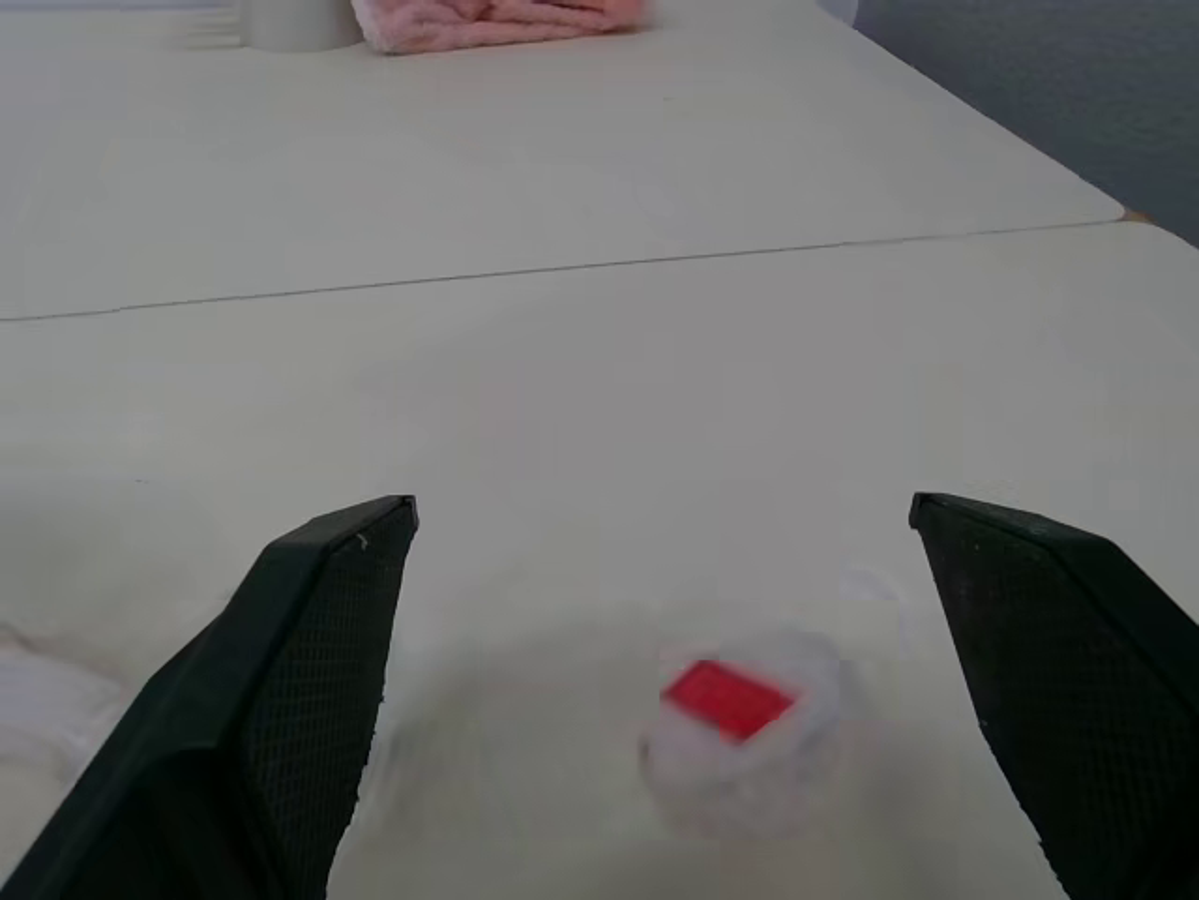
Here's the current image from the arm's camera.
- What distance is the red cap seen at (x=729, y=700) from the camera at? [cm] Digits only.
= 13.0
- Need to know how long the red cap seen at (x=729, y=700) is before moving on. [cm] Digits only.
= 1.7
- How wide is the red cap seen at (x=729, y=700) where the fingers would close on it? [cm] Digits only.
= 1.1
